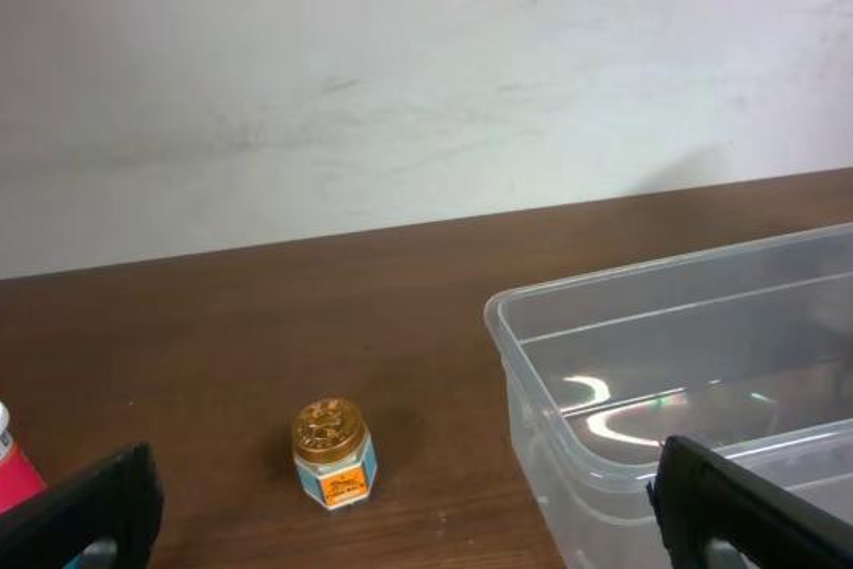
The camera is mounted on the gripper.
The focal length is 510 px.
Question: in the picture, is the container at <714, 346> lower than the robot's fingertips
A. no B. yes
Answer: A

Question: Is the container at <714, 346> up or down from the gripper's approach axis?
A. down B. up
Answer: A

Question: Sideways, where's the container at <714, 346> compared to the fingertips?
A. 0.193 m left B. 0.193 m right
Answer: B

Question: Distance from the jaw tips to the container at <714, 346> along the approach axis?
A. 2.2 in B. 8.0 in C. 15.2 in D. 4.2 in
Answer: B

